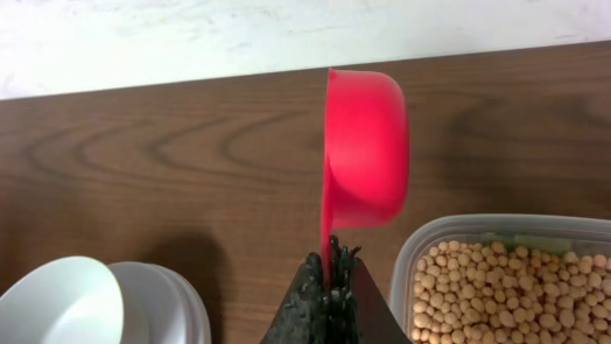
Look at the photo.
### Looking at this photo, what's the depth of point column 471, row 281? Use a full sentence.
From the viewpoint of this photo, point column 471, row 281 is 21.7 centimeters away.

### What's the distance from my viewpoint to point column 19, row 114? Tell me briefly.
Point column 19, row 114 sits 55.9 centimeters from the camera.

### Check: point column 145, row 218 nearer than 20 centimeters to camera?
Nope

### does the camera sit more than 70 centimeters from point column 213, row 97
Nope

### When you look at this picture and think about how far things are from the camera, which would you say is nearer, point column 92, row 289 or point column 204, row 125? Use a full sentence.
From the camera's viewpoint, the closer of point column 92, row 289 and point column 204, row 125 is point column 92, row 289.

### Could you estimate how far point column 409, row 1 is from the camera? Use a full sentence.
The photo places point column 409, row 1 at a depth of 34.9 centimeters.

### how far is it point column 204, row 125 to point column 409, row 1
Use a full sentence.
The estimated distance from point column 409, row 1 to point column 204, row 125 is 25.6 centimeters.

